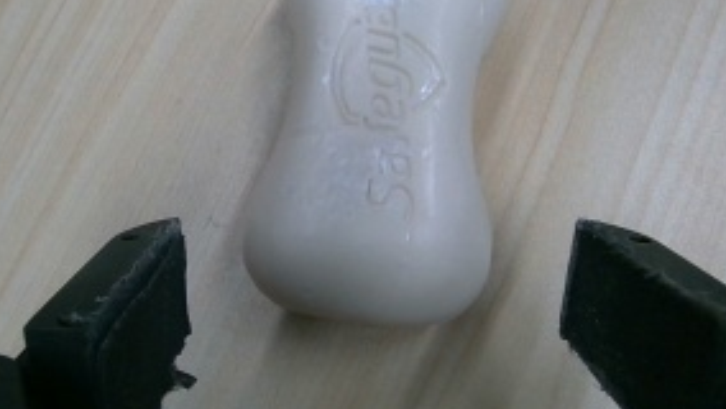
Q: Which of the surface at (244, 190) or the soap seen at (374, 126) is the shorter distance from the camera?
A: the soap seen at (374, 126)
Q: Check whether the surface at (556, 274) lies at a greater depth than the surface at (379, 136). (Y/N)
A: Y
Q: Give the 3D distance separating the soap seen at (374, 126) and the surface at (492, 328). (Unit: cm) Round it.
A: approx. 6 centimetres
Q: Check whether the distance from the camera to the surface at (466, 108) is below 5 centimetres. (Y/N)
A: N
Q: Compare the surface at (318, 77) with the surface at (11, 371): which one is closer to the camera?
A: the surface at (11, 371)
